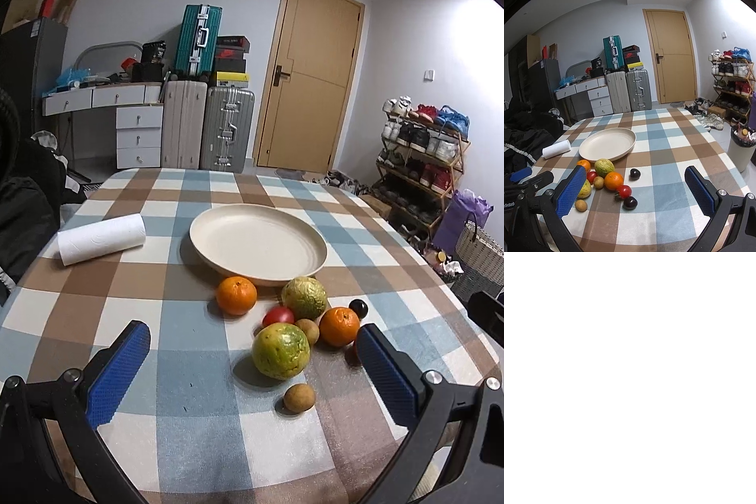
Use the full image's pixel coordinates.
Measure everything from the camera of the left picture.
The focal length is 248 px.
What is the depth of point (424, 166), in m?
1.360
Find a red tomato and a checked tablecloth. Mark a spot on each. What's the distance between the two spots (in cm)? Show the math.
Red tomato: pixel (277, 316), depth ~ 23.4 cm
Checked tablecloth: pixel (162, 305), depth ~ 25.0 cm
Difference across the image ~ 12.2 cm
Depth difference = 25.0 - 23.4 = 1.6 cm
Straight-line distance = sqrt(difference across the image**2 + depth difference**2) = sqrt(12.2**2 + 1.6**2) = 12.3 cm
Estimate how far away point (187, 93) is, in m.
1.416
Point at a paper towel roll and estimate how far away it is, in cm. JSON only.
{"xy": [101, 243], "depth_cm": 27.7}
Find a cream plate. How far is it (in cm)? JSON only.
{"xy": [259, 225], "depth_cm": 41.8}
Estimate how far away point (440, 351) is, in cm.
23.8
